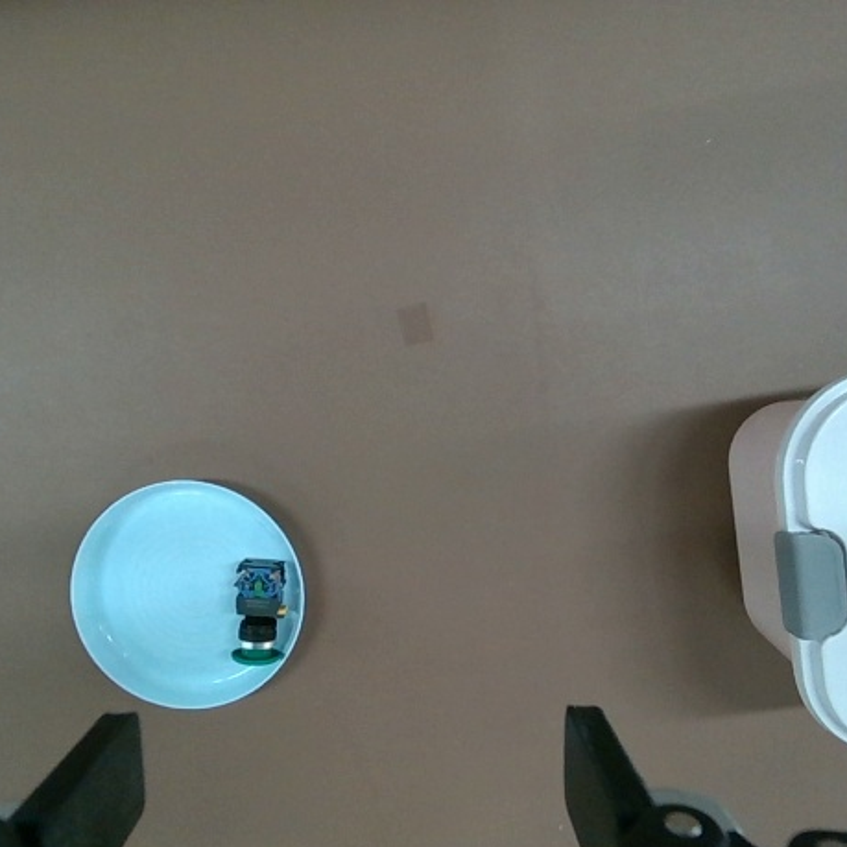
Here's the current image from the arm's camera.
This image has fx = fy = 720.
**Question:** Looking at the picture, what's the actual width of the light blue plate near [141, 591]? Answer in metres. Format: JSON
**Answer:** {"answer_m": 0.185}

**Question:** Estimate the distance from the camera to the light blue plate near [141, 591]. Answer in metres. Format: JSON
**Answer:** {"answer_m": 0.577}

